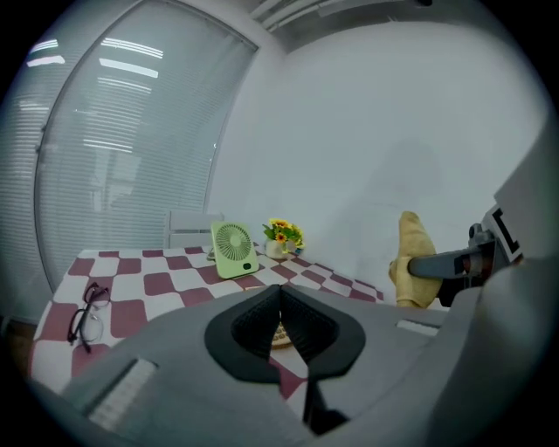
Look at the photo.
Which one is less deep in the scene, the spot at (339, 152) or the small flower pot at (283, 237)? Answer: the small flower pot at (283, 237)
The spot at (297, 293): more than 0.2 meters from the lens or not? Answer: Nope
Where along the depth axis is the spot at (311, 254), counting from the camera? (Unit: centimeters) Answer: 60 centimeters.
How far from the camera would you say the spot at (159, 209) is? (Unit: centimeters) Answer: 58 centimeters or so.
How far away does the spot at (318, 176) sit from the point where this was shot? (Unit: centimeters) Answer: I'd estimate 60 centimeters.
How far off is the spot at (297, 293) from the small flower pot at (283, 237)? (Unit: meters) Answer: Straight line: 0.36 meters.
